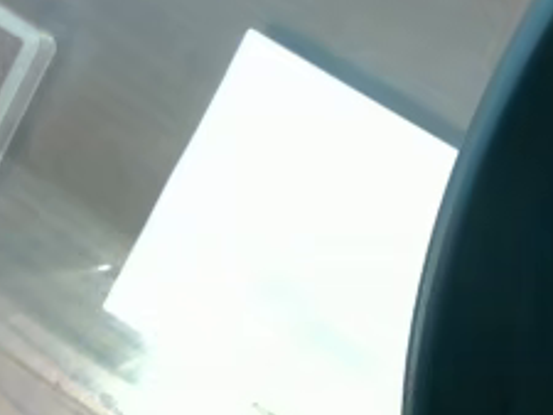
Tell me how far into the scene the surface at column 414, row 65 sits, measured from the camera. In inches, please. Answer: About 6.5 inches.
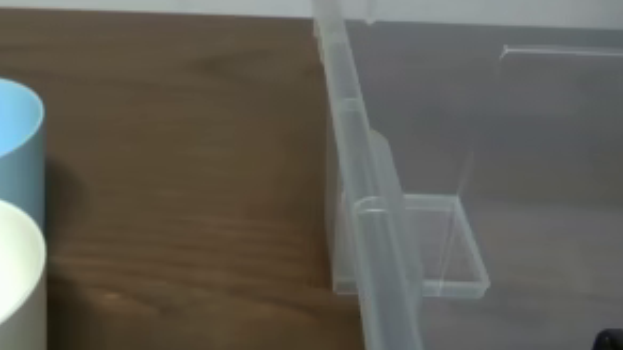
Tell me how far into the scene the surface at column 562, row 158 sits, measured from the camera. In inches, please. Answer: About 15.3 inches.
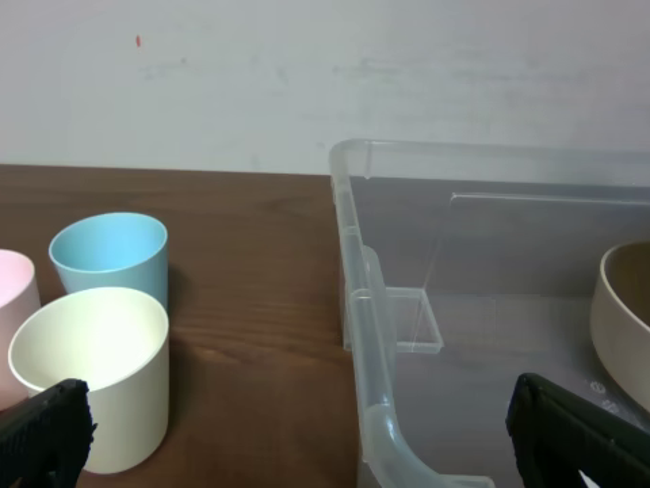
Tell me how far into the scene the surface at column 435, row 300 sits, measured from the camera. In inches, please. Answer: About 15.4 inches.
